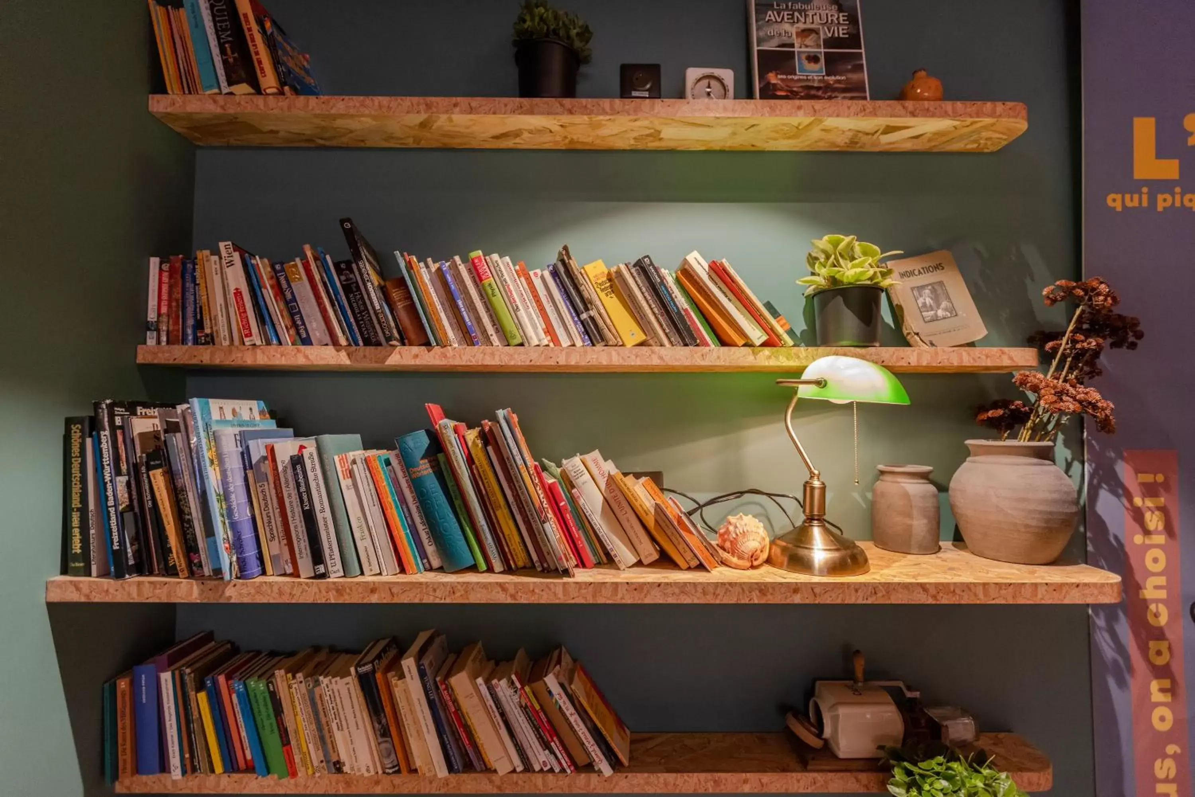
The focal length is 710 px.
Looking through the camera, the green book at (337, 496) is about 3.7 ft away.
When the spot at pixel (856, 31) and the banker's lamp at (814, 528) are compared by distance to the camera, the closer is the banker's lamp at (814, 528).
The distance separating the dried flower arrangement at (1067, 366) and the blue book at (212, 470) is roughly 4.7 ft.
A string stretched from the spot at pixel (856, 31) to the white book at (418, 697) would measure 4.7 ft.
